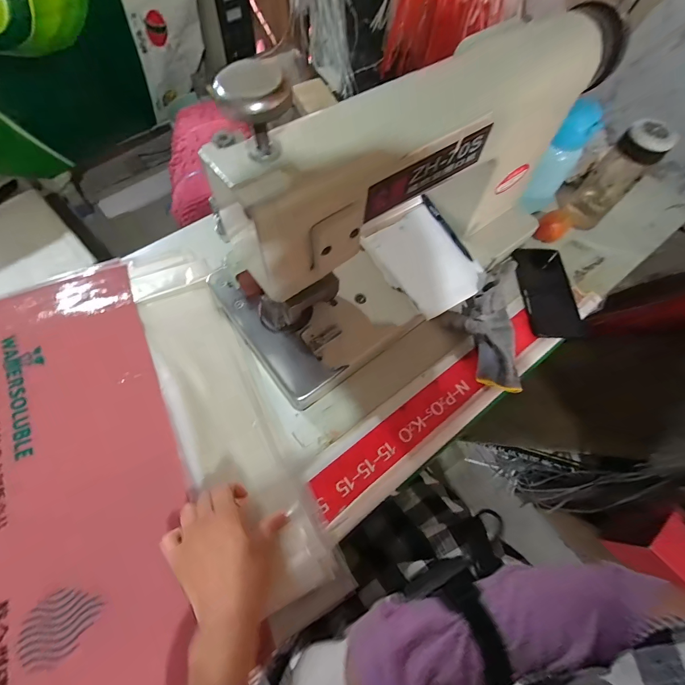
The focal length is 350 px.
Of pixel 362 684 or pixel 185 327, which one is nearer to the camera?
pixel 362 684

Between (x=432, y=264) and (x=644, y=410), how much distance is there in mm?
642

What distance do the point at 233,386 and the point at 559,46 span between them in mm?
622

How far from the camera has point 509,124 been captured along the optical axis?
54.3 centimetres

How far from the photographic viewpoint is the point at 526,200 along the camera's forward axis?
678mm

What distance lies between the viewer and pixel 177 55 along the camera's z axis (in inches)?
49.75

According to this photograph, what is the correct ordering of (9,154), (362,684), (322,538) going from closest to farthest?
(362,684) < (322,538) < (9,154)

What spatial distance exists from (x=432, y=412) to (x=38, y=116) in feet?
5.173

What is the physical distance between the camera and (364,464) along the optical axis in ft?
1.509

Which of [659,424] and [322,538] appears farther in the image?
[659,424]

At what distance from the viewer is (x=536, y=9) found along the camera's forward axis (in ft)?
2.557

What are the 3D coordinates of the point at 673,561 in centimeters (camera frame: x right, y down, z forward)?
(59.7, 39.6, 65.8)

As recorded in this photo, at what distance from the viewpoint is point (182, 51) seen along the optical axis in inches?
49.81

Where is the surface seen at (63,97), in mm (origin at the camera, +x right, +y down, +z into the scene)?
(-940, -826, 1148)

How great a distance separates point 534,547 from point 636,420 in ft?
1.590

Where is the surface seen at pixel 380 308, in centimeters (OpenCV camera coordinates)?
(5.3, -4.9, 50.5)

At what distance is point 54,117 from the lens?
1.177 m

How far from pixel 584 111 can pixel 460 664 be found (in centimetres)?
68.0

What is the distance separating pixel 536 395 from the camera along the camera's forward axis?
1.053 m

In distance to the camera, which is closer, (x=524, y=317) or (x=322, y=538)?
(x=322, y=538)

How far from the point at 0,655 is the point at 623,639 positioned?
1.740 ft

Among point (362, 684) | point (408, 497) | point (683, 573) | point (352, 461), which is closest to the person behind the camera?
point (362, 684)

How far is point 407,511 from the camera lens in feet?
1.733
